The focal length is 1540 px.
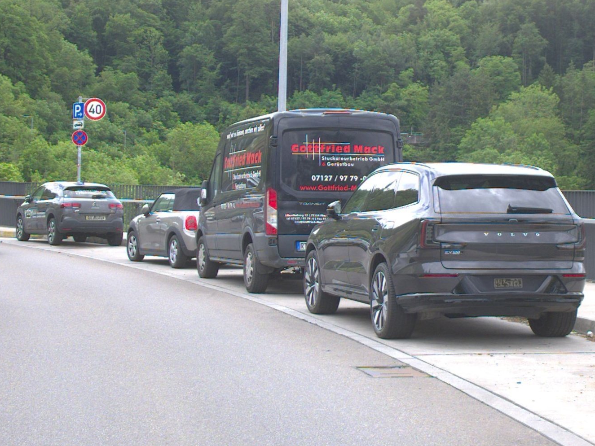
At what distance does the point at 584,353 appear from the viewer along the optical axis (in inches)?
563

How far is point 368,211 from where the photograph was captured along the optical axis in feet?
55.5

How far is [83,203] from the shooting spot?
3564 cm

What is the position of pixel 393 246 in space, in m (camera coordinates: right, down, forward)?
(0.94, 0.23, 15.03)

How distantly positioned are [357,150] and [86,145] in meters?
20.5

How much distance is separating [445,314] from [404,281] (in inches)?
21.1

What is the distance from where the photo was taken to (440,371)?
12.8m

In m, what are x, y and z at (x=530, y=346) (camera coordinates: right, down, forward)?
(2.23, 1.18, 14.77)

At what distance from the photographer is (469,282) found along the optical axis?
14192 mm

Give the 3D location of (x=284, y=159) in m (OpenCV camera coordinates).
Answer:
(-0.17, -0.83, 20.51)

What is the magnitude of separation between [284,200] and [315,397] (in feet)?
31.1

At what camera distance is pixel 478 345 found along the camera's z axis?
14856 mm

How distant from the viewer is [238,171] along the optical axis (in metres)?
22.6

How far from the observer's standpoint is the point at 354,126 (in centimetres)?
2065

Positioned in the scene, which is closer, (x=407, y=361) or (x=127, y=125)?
(x=407, y=361)

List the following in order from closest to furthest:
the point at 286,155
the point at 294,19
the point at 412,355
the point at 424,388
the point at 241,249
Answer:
the point at 424,388 → the point at 412,355 → the point at 286,155 → the point at 241,249 → the point at 294,19

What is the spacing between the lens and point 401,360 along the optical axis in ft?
44.2

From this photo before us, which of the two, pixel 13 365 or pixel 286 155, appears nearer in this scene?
pixel 13 365

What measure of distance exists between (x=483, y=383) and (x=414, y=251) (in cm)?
278

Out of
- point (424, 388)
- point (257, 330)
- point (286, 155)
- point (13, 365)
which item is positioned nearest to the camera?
point (424, 388)

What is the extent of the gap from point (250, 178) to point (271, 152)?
123 centimetres

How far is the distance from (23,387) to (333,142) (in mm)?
9710

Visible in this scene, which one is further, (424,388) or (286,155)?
(286,155)
